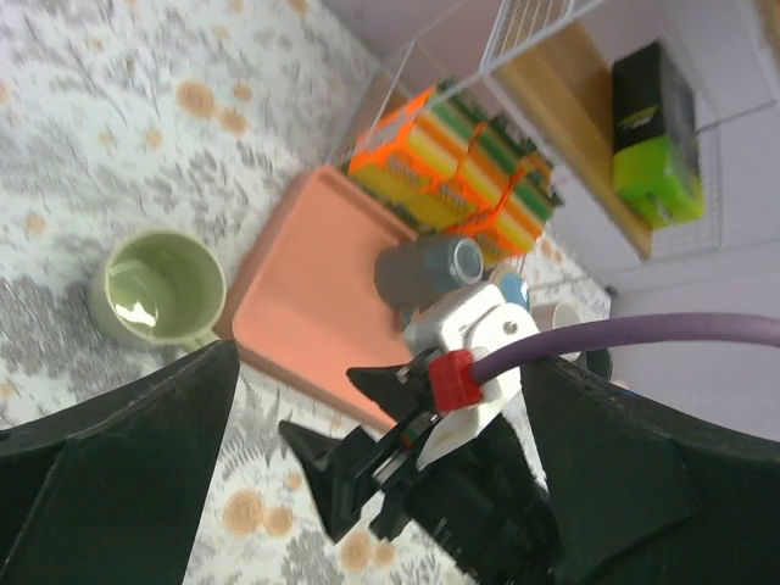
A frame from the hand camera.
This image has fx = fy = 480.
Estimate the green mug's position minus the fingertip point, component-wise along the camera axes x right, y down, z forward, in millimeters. (-198, -21, 279)
